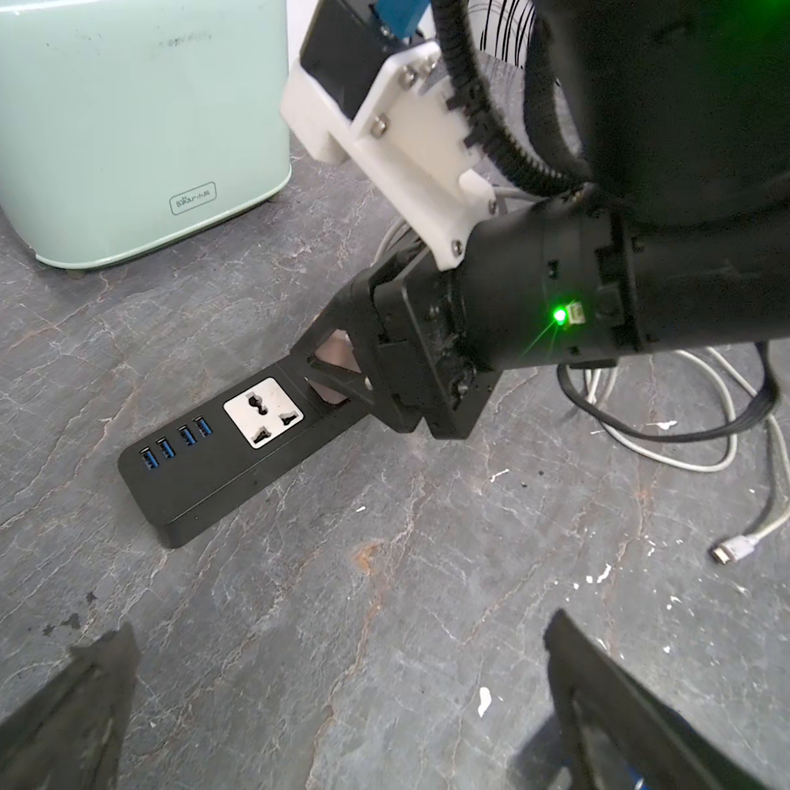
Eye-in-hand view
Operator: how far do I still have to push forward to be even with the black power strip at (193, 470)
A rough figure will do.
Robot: 13 centimetres
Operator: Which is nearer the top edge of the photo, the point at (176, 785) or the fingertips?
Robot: the fingertips
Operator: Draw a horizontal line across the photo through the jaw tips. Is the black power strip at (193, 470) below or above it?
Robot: above
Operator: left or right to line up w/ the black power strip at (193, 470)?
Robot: left
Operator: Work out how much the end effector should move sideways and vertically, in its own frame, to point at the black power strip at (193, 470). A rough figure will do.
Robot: left 7 centimetres / down 5 centimetres
